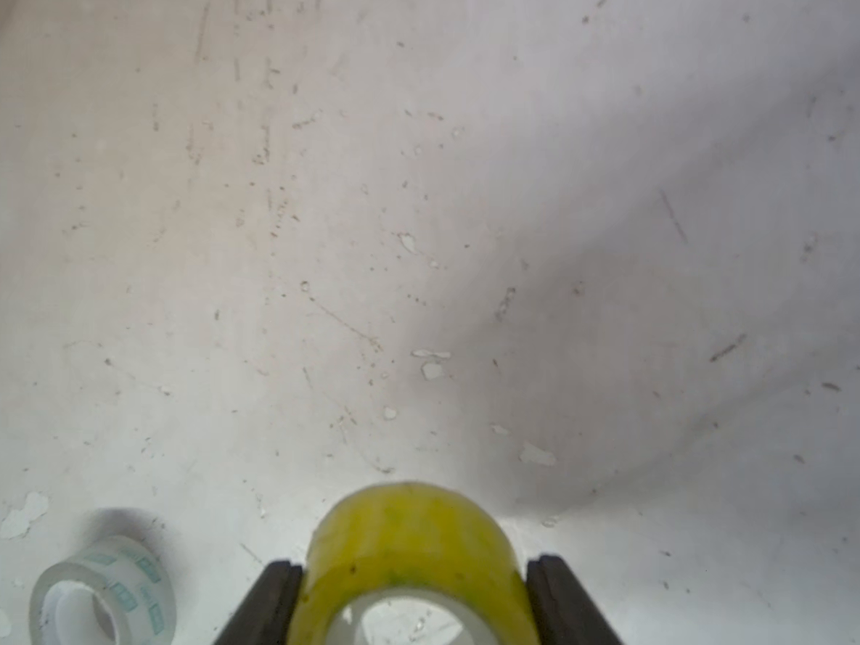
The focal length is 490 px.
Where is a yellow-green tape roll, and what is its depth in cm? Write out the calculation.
Position in the image: (402, 542)
Edge pixels: (292, 617), (532, 617)
Size in pixels = 532 − 292 = 240 px
Physical size ≈ 3.3 cm
Depth = focal length × physical size ÷ size in pixels = 490 × 3.3 ÷ 240 = 6.7 cm
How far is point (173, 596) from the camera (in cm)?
17.3
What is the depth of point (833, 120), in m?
0.113
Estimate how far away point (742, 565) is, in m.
0.121
